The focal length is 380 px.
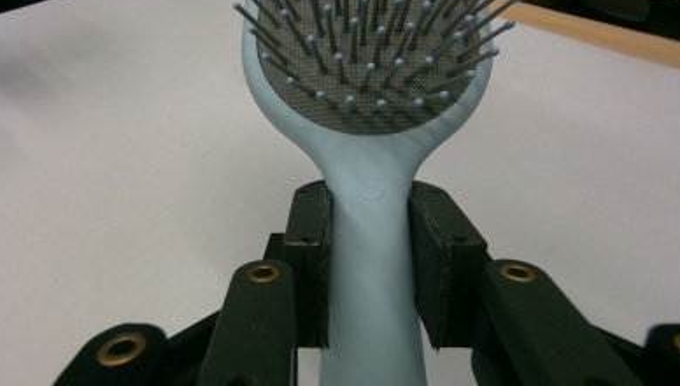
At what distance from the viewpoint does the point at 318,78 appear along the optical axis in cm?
9.3

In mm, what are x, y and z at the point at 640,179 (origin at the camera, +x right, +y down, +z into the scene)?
(179, -8, 227)

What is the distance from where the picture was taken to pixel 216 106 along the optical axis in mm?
295

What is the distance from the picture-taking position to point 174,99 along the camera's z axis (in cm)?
30.5

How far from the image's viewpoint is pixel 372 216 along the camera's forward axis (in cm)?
8.9

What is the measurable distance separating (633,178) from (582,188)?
0.110ft

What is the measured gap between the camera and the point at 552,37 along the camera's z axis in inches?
13.62

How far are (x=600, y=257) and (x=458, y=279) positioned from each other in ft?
0.54

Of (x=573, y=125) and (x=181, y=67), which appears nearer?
(x=573, y=125)

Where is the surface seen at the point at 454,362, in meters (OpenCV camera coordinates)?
(0.049, 0.072, 0.163)

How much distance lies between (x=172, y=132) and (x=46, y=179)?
0.279 ft

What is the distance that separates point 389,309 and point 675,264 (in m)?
0.19

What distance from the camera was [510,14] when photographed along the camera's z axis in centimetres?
40.7

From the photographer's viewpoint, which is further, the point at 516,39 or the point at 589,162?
the point at 516,39

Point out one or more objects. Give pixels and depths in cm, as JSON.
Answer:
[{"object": "pale blue hairbrush", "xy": [372, 111], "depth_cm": 9.4}]

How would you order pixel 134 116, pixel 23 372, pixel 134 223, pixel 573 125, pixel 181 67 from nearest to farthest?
1. pixel 23 372
2. pixel 134 223
3. pixel 573 125
4. pixel 134 116
5. pixel 181 67

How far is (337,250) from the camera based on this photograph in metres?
0.09

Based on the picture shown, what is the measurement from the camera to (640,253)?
19.4cm
